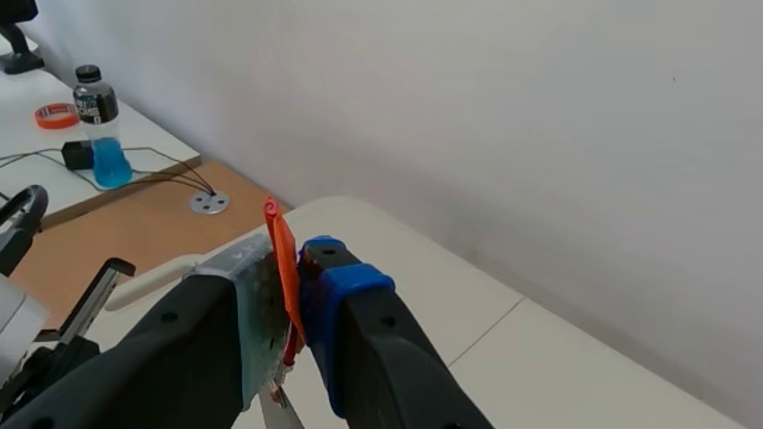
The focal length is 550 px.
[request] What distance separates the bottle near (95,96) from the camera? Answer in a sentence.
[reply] Its depth is about 0.934 m.
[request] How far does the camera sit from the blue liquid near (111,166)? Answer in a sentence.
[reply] That's 1.041 m.
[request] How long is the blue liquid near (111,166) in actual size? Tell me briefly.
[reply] Roughly 0.093 m.
